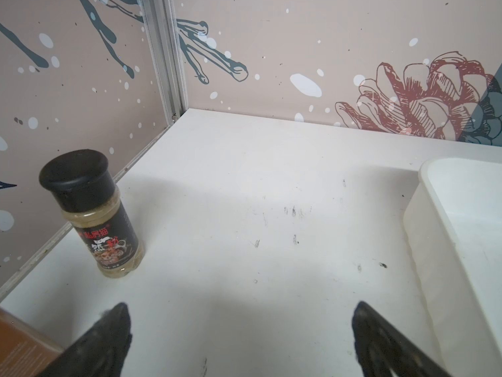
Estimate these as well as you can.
* **remaining TCP advance to the white tray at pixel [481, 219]:** 0.137 meters
* **the white tray lateral side relative to the gripper:** right
